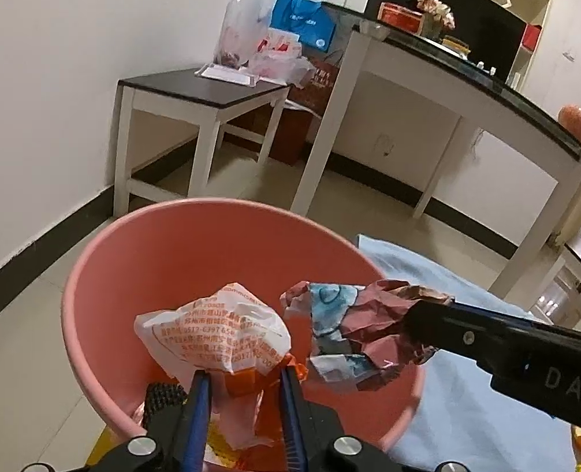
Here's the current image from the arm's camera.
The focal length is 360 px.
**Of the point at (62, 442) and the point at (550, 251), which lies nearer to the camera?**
The point at (62, 442).

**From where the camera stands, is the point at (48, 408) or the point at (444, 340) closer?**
The point at (444, 340).

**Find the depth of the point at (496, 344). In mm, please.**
~101 mm.

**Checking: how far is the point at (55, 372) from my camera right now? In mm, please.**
~563 mm.

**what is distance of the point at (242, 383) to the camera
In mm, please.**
~107 mm.

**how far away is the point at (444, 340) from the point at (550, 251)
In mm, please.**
~3255 mm.

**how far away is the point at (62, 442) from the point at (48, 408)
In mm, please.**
~78 mm.

